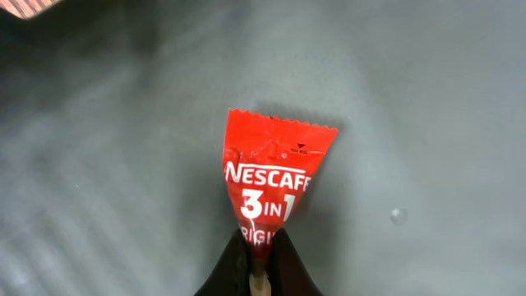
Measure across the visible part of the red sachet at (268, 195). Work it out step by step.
Physical span ≈ 4.5 cm
Edges: (257, 257), (283, 119)
Apparent span = √((283 − 257)² + (257 − 119)²) = 140 px
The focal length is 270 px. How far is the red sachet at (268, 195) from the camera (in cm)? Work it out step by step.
Depth = focal length × physical span ÷ apparent span = 270 × 4.5 ÷ 140 = 8.7 cm
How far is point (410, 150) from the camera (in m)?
0.097
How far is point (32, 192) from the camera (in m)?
0.090
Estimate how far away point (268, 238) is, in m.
0.084
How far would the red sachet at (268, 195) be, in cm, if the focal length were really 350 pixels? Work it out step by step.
Depth = focal length × physical span ÷ apparent span = 350 × 4.5 ÷ 140 = 11.2 cm
